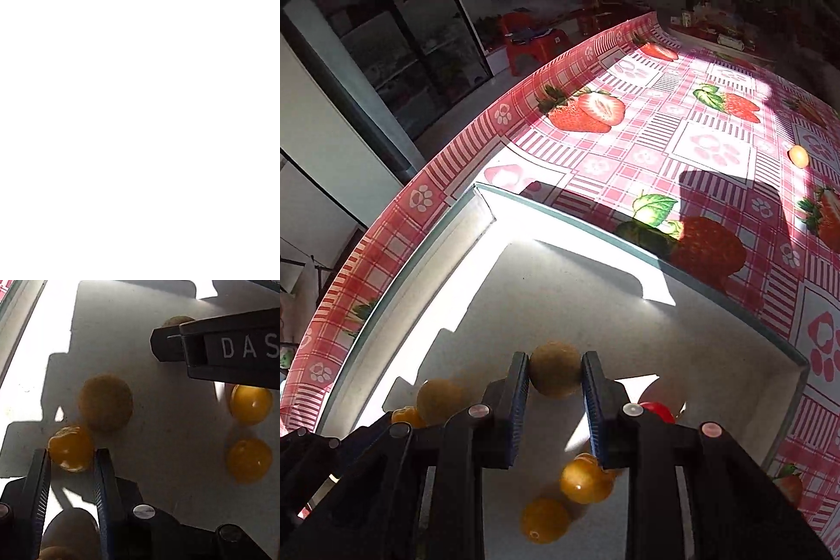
the surface at 100,355 depth value = 0.156 m.
direct distance the surface at 14,494–the surface at 192,489 = 0.086 m.
measured depth of the surface at 159,392 = 0.154 m.
closer one (the surface at 237,281, the surface at 142,426) = The surface at 142,426.
